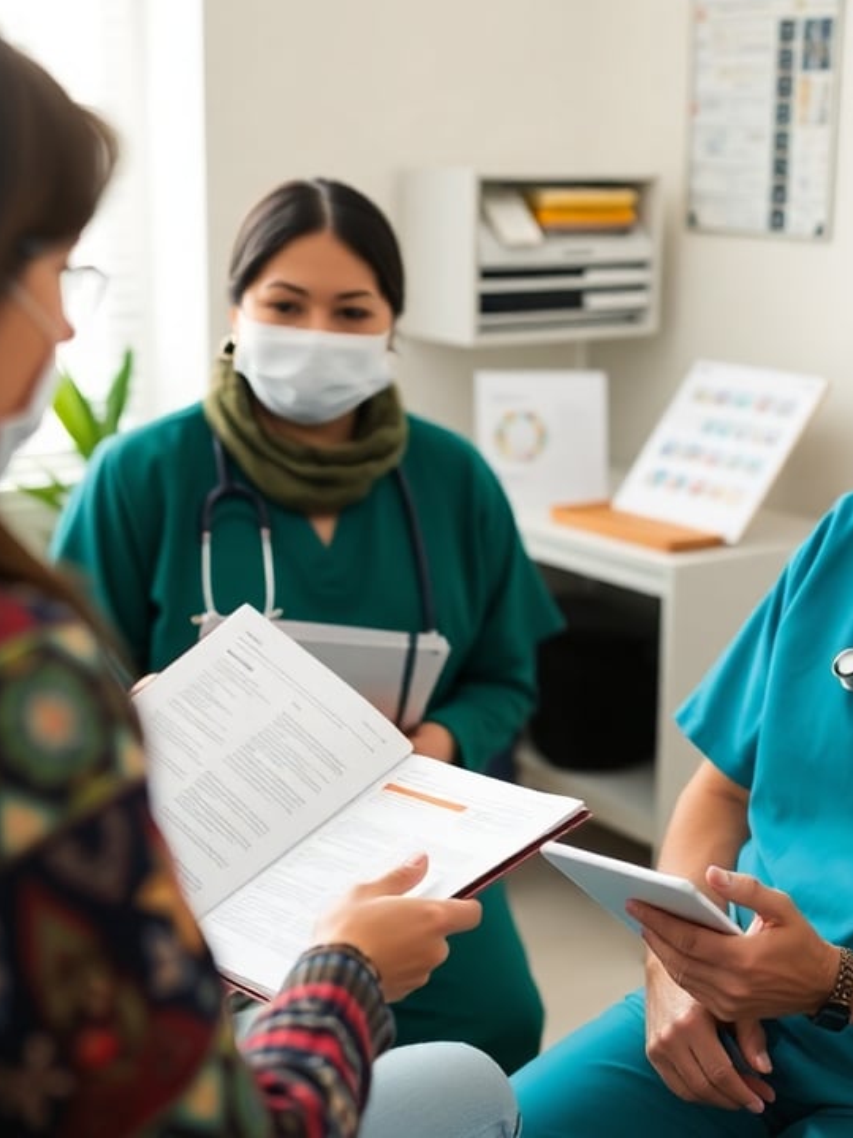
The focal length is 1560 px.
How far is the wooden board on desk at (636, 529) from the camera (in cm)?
292.0
